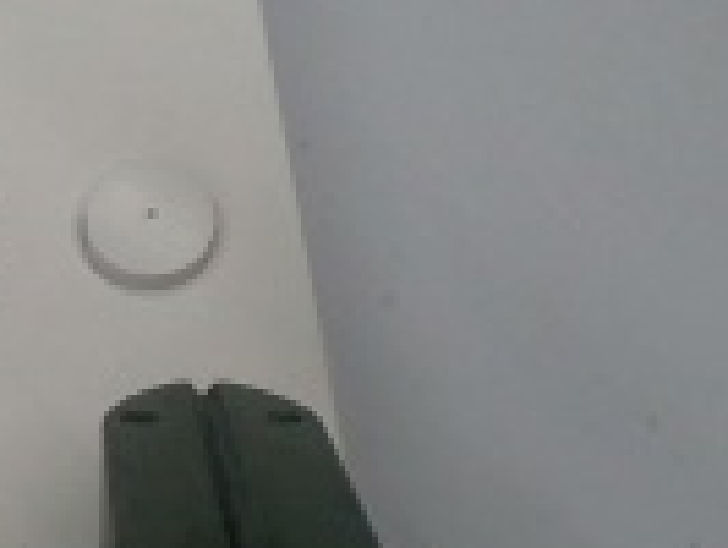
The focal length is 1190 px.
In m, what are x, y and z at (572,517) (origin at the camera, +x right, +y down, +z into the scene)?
(0.025, 0.031, 0.157)

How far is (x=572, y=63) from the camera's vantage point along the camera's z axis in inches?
7.44

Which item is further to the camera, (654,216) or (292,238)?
(654,216)

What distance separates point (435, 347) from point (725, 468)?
4.0 centimetres

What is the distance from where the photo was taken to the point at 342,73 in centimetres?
17.8

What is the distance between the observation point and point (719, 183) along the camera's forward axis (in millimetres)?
186

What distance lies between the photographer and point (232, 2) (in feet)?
0.458

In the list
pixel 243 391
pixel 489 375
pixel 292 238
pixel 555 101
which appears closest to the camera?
pixel 243 391

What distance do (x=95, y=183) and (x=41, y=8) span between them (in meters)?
0.023

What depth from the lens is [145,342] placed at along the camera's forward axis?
118 millimetres

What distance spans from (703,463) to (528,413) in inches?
0.91

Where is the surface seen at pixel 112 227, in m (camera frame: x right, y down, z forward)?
(-0.026, -0.005, 0.122)

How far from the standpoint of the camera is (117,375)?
0.116 m

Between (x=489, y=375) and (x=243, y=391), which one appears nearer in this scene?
(x=243, y=391)

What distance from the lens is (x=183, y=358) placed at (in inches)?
4.65

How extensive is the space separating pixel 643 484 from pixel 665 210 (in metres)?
0.041

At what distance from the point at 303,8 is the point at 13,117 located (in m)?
0.066

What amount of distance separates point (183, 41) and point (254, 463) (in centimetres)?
6.6

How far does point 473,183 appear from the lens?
175 mm

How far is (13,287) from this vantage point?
0.383ft

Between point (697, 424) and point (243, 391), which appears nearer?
point (243, 391)

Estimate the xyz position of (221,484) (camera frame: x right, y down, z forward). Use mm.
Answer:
(-10, 15, 83)

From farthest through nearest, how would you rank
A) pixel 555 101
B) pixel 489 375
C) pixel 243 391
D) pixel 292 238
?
pixel 555 101, pixel 489 375, pixel 292 238, pixel 243 391
